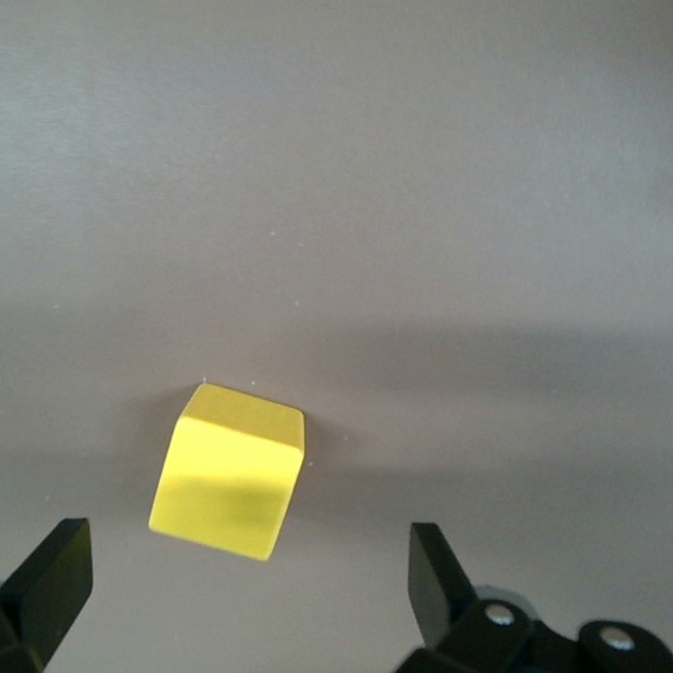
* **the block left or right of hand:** left
